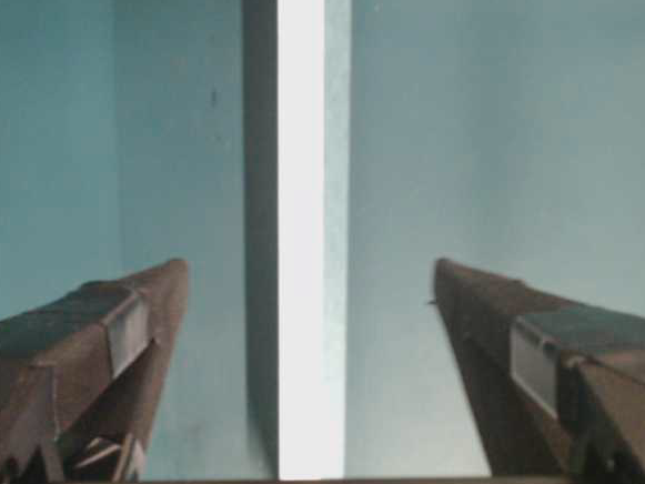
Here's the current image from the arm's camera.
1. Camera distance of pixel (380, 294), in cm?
29.3
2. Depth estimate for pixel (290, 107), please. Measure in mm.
277
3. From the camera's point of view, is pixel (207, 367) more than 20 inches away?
Nope.
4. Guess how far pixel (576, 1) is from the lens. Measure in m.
0.279
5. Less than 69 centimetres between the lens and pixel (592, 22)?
Yep.
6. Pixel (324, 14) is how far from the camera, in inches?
10.8
